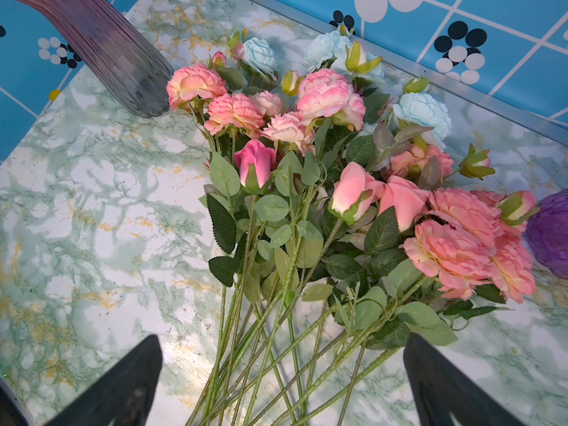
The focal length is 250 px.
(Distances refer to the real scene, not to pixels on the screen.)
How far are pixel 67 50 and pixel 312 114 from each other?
552mm

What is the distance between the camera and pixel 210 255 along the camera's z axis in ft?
1.192

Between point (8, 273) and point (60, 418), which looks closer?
point (60, 418)

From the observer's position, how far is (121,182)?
0.400 metres

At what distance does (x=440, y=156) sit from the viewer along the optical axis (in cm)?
28.9

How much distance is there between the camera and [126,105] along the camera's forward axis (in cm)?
38.5

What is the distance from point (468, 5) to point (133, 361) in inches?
18.99

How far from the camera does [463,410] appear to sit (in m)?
0.063

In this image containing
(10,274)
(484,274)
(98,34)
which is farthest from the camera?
(10,274)

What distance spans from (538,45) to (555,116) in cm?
11.3

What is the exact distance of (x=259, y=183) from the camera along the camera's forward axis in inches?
11.41

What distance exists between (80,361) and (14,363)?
0.104m

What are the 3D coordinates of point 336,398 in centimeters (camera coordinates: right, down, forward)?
(6.1, 20.3, 30.1)

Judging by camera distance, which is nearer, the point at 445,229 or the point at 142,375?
the point at 142,375

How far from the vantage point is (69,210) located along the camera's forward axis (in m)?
0.397

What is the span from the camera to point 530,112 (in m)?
0.390

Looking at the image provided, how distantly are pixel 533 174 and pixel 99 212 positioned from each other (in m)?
0.644

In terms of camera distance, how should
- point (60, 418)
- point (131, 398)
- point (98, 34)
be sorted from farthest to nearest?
point (98, 34) → point (131, 398) → point (60, 418)

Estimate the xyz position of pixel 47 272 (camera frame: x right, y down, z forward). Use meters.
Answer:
(-0.369, 0.086, 0.378)

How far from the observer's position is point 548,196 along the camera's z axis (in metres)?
0.316

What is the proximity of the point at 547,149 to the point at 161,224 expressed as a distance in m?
0.565

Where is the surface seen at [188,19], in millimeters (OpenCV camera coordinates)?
(-182, -343, 458)

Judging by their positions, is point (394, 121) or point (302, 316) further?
point (302, 316)
